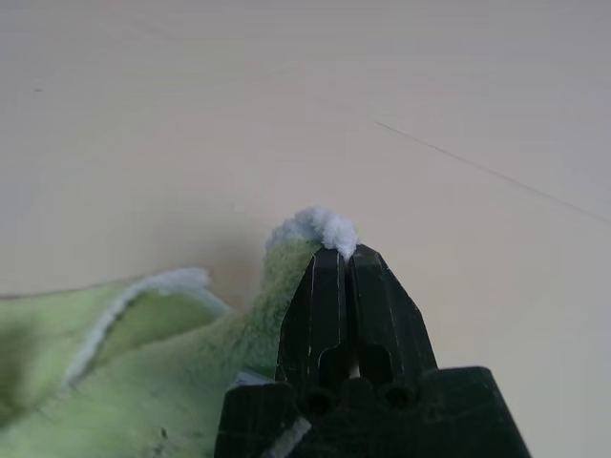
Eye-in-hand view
Input: Given the surface at <61, 274> and the surface at <367, 276>, return the one closer to the camera.
Output: surface at <367, 276>
Input: Is the surface at <155, 280> more remote from the camera than the surface at <318, 358>? (yes/no)
Output: yes
Input: Can you tell how much farther the camera is from the surface at <105, 282> than from the surface at <397, 335> (m)? Digits only.
Output: 0.18
Input: Between the surface at <61, 274> and the surface at <309, 385>, what's the distance (m)? Digits only.
Output: 0.25
